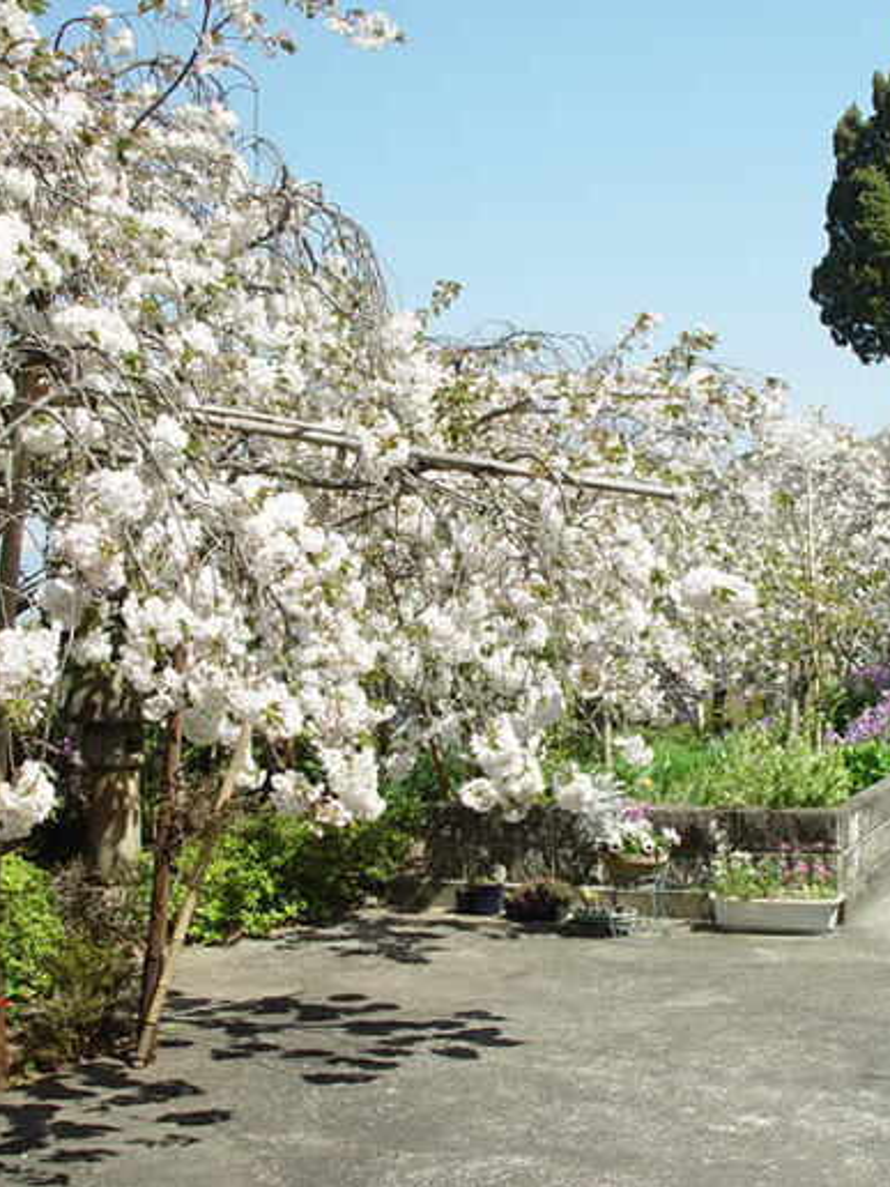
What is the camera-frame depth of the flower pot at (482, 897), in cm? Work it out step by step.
Edge pixels: (454, 899), (503, 899)
True size parallel to the image plane ≈ 32.7 cm
Size in pixels = 503 − 454 = 49 px
Focal length ≈ 1490 px
Distance from the camera = focal length × true size / size in pixels = 1490 × 32.7 / 49 = 994.3 cm
